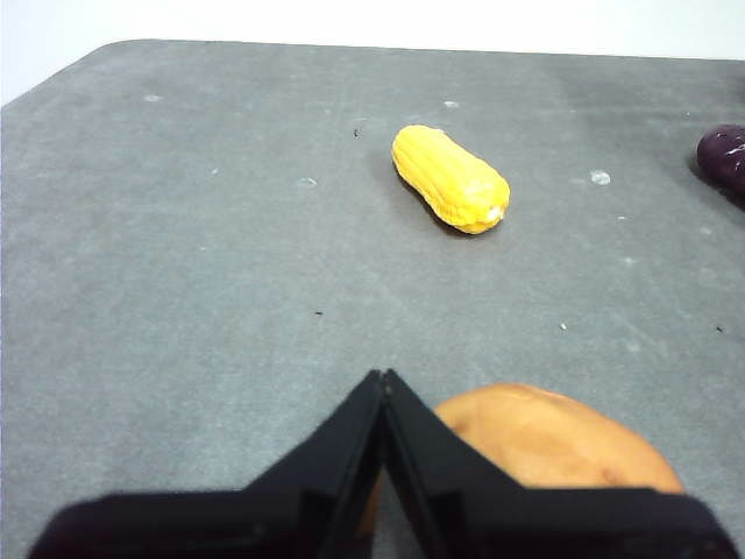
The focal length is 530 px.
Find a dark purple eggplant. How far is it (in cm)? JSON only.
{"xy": [724, 157], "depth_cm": 39.6}
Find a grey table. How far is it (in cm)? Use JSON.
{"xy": [176, 292], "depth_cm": 30.0}
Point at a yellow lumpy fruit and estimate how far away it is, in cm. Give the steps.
Location: (453, 177)
Endpoints: (428, 206), (467, 152)
Span in pixels = sqrt((467 - 428)^2 + (206 - 152)^2) = 67 px
Physical span ≈ 4.6 cm
Depth = focal length * physical span / span in pixels = 530 * 4.6 / 67 = 36.4 cm
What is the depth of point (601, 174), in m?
0.43
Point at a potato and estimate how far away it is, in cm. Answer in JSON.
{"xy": [547, 437], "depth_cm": 13.8}
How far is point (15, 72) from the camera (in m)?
0.72
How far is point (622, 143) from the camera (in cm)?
47.2
